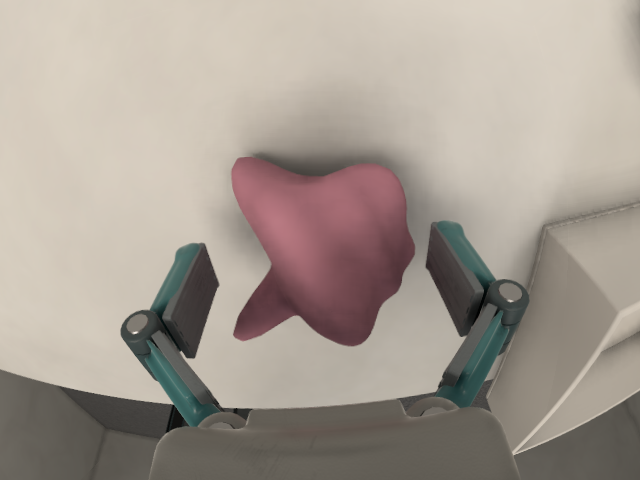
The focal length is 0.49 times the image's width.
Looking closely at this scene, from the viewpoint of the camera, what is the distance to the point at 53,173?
151 mm

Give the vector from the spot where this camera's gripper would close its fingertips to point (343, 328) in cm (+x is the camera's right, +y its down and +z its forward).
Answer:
(0.8, 2.5, -2.9)

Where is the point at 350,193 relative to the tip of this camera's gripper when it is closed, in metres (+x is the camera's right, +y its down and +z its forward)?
(0.011, -0.023, -0.024)

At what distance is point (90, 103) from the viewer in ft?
0.429

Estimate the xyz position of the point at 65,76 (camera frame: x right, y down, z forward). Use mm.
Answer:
(-142, -91, 119)

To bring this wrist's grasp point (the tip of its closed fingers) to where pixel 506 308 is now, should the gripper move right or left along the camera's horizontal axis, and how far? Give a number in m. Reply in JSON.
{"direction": "right", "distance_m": 0.057}

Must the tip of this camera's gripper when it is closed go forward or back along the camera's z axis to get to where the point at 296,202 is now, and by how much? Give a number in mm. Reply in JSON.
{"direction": "back", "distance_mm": 31}

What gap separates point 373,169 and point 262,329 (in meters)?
0.079

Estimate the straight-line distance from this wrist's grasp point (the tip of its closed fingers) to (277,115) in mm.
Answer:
70

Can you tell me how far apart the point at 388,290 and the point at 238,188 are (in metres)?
0.076

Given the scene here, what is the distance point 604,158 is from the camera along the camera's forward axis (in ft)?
0.509

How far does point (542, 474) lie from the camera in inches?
63.00

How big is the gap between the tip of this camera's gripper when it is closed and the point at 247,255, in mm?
71

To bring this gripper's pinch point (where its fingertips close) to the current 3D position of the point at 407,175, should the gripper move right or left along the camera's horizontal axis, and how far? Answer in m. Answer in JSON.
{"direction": "right", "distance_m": 0.048}

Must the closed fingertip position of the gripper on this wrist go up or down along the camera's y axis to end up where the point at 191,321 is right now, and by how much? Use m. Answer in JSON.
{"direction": "down", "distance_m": 0.025}

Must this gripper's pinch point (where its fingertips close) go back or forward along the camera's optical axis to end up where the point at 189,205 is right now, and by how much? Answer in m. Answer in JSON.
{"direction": "forward", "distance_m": 0.034}

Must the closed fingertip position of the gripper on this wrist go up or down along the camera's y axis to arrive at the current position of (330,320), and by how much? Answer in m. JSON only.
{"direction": "down", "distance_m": 0.022}

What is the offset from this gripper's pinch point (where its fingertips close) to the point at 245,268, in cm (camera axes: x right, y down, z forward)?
(-4.7, 1.2, 6.1)

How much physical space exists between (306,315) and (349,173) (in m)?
0.056

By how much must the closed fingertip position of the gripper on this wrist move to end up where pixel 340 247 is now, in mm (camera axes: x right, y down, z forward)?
(8, -3, -20)
